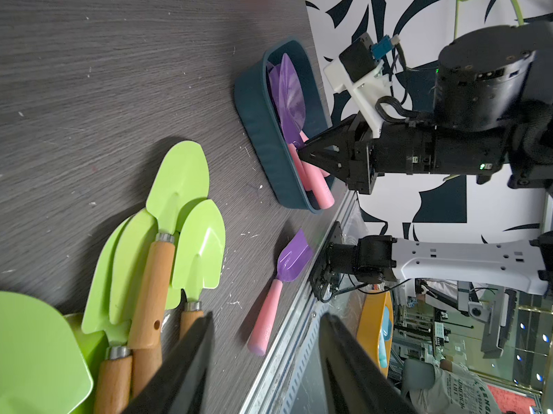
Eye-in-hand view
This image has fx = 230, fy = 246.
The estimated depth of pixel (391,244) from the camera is 19.0 in.
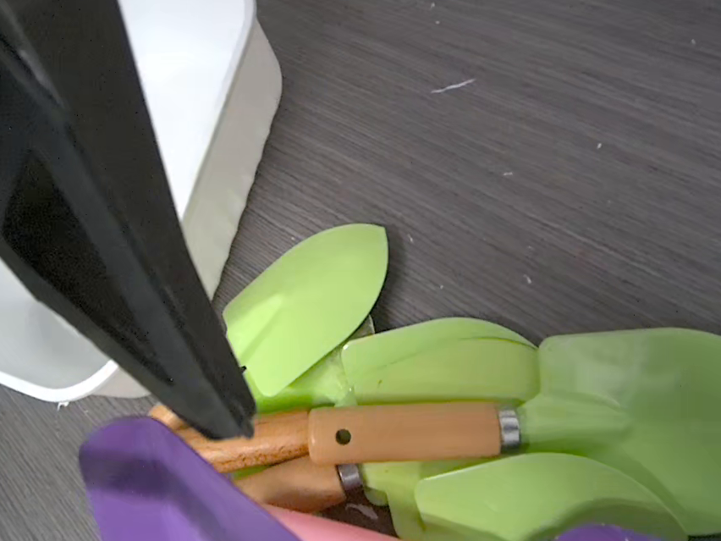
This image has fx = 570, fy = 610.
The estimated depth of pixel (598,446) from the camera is 9.3 in.
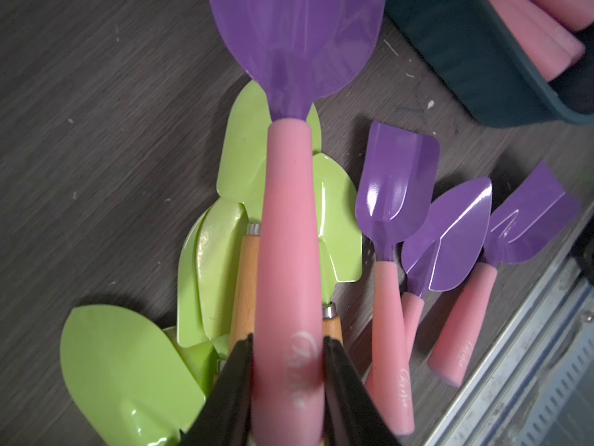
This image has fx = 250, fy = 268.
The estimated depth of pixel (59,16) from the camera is 5.2 in.
